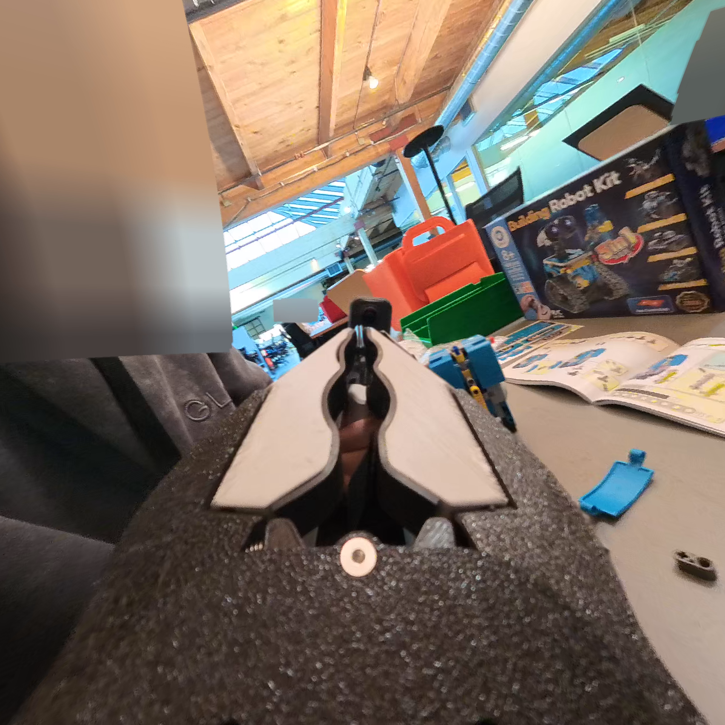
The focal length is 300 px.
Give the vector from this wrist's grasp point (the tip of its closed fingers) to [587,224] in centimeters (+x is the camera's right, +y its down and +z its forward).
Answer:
(33.2, -18.7, 29.4)

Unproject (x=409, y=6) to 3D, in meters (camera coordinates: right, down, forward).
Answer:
(0.512, -3.907, 3.339)

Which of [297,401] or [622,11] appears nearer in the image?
[297,401]

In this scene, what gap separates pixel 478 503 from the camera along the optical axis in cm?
6.4

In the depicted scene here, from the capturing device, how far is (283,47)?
10.021ft

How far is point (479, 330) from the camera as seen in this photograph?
27.59 inches

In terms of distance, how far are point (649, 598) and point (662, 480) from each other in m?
0.091

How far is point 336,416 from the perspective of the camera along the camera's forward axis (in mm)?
106

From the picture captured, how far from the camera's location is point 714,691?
12.6 centimetres

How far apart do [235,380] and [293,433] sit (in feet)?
1.036

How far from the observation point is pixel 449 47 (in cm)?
429.1

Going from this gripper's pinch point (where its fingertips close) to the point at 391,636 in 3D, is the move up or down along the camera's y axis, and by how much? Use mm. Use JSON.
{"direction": "down", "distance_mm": 54}

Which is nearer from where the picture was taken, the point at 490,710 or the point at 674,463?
the point at 490,710

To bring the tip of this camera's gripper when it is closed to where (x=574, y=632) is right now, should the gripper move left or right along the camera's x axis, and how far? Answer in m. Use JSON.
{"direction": "right", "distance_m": 0.031}

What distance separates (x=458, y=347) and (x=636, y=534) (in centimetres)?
18.9

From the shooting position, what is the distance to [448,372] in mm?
309

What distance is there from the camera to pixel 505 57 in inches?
162.14

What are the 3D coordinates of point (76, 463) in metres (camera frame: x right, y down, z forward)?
(-0.181, 0.064, 0.193)

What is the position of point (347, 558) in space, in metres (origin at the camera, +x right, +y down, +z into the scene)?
(-0.003, 0.033, 0.052)

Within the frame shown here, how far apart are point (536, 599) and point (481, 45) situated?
5.078 metres

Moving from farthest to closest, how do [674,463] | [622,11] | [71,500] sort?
1. [622,11]
2. [674,463]
3. [71,500]

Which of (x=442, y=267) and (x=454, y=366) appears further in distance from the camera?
(x=442, y=267)

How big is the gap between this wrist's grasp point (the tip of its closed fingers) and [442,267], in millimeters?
809

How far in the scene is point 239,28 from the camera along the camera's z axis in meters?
2.668

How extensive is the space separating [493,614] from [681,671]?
18.1 cm

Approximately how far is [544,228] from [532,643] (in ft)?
1.992

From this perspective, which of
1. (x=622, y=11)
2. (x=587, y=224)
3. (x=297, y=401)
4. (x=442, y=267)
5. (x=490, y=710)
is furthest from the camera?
(x=622, y=11)
